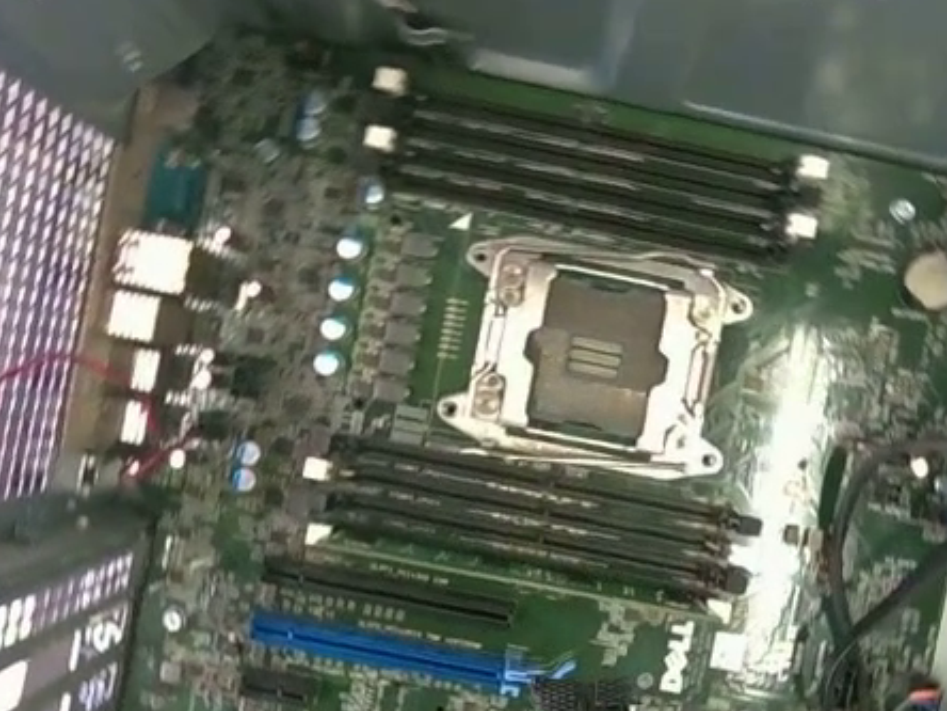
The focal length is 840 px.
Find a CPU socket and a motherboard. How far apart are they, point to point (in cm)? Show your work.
CPU socket: at (598, 340), depth ≈ 29.9 cm
Motherboard: at (512, 372), depth ≈ 29.4 cm
Offset across the image ≈ 3.2 cm
Depth offset = 29.9 - 29.4 = 0.5 cm
Distance = √(offset across the image² + depth offset²) = √(3.2² + 0.5²) = 3.2 cm
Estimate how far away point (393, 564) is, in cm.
30.1
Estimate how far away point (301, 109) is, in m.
0.296
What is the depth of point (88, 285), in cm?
26.3
